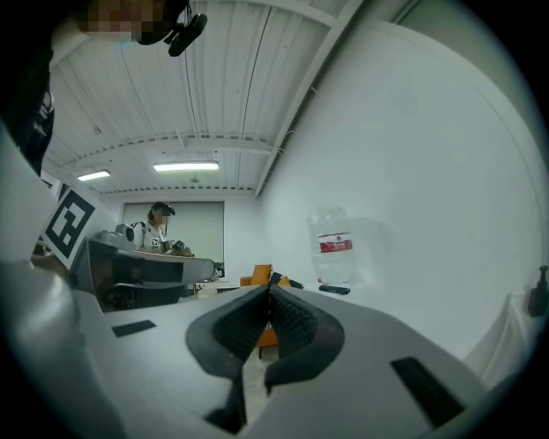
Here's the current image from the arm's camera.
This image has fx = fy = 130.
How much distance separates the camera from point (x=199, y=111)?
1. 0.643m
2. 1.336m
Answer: 2
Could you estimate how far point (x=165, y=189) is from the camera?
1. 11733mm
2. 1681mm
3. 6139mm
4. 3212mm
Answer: 4
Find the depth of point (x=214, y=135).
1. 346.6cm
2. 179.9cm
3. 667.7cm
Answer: 2
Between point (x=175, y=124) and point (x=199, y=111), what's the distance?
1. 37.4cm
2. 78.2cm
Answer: 1
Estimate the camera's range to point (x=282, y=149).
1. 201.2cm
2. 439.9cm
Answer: 1
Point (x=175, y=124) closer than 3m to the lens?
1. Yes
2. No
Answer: 1
